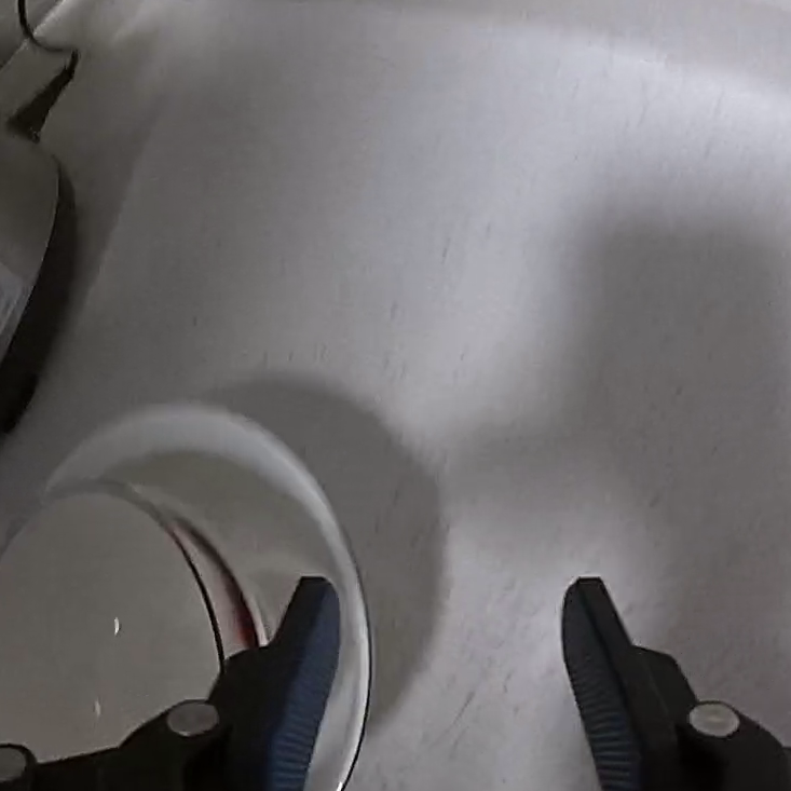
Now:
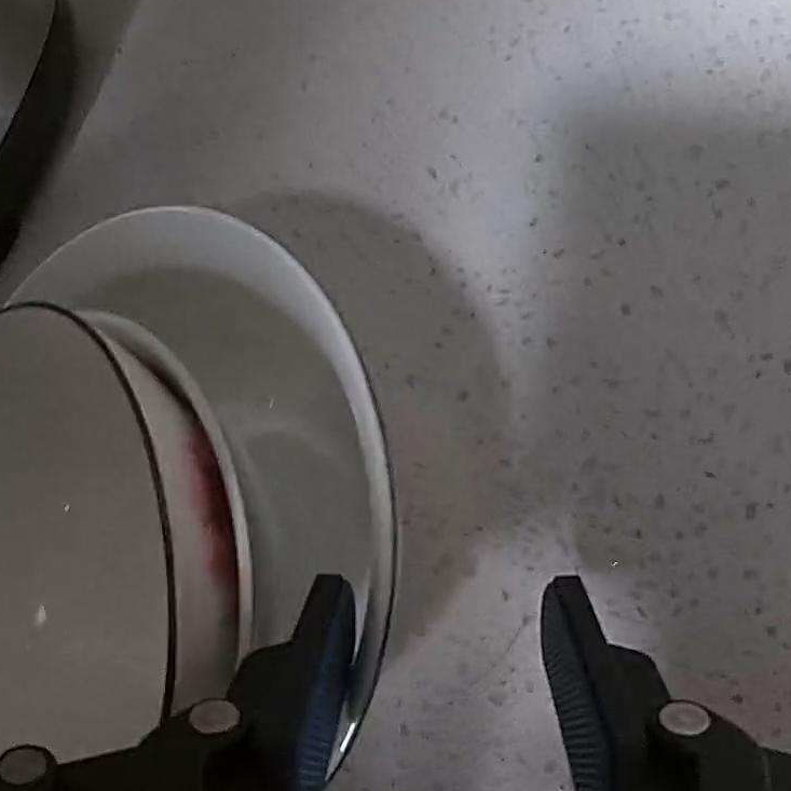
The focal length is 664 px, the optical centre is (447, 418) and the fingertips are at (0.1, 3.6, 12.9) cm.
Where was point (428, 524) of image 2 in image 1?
[394, 632]
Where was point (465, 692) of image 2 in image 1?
[430, 754]
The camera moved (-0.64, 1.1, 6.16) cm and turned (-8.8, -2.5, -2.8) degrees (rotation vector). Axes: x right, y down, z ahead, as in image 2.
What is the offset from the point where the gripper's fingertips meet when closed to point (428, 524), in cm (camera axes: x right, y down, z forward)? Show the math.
In image 1: (394, 632)
Lens distortion: too large to triangulate
Depth: about 17.6 cm
Right of the camera = (x - centre x) * depth / focal length = (428 - 447) * 17.6 / 664 = -0.5 cm
Down from the camera = (y - centre y) * depth / focal length = (524 - 418) * 17.6 / 664 = 2.8 cm
Offset = (right, down, depth) - fingertips = (-0.5, 2.8, 17.6) - (0.1, 3.6, 12.9) = (-0.6, -0.8, 4.7) cm
Between the fingers? no
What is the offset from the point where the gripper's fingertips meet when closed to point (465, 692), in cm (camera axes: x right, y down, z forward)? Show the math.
In image 1: (430, 754)
Lens distortion: too large to triangulate
Depth: about 16.4 cm
Right of the camera: about 0.5 cm
Down from the camera: about 7.2 cm
Offset = (right, down, depth) - fingertips = (0.5, 7.2, 16.4) - (0.1, 3.6, 12.9) = (0.4, 3.6, 3.5) cm
Between the fingers? no
